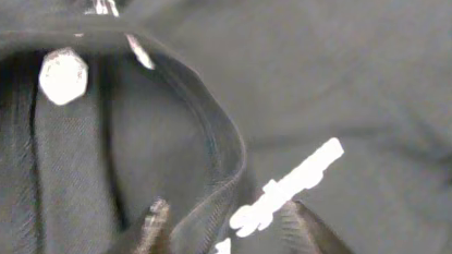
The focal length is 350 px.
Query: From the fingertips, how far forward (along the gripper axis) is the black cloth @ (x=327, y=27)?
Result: Estimated 4.6 inches.
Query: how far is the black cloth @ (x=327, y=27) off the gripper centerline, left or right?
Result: I'd say 1.9 inches to the right.
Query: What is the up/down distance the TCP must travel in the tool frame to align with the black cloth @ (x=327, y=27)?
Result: Roughly 0.8 inches up.
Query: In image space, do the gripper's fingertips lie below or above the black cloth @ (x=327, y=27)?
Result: The gripper's fingertips appear below the black cloth @ (x=327, y=27) in the picture.
